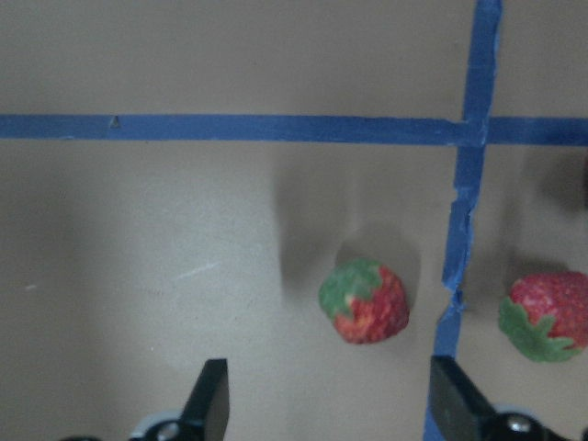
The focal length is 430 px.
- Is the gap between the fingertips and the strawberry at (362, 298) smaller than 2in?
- Yes.
